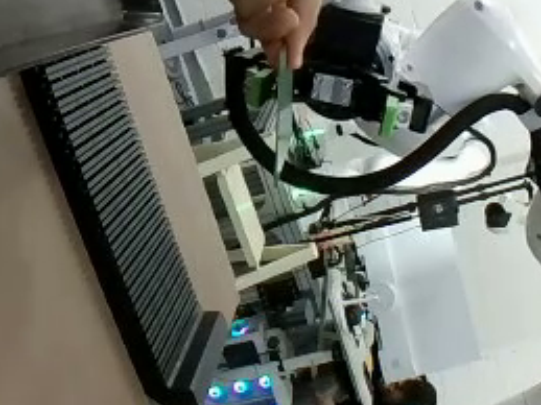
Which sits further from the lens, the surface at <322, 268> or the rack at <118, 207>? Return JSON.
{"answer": "surface at <322, 268>"}
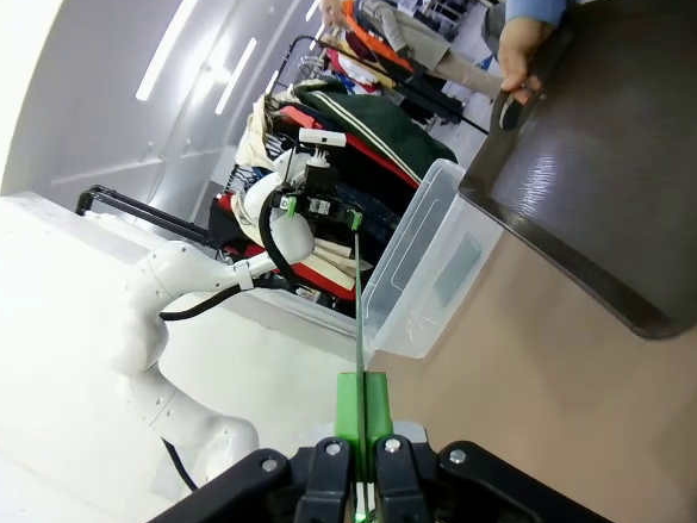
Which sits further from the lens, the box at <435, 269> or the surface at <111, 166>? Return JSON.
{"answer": "surface at <111, 166>"}
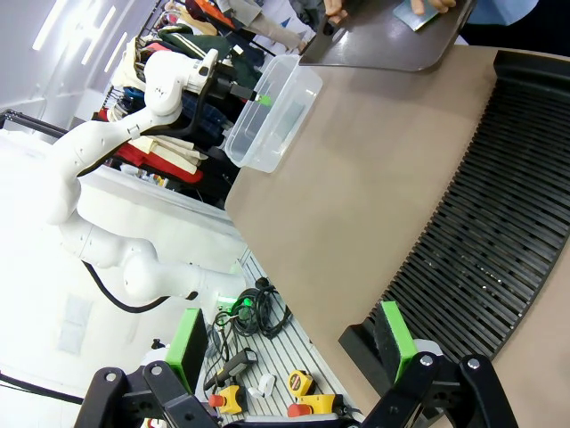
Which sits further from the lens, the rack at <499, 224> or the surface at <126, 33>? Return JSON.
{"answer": "surface at <126, 33>"}
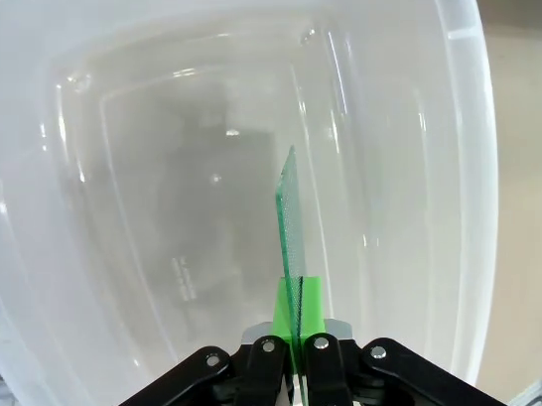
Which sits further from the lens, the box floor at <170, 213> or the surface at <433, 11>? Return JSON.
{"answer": "box floor at <170, 213>"}
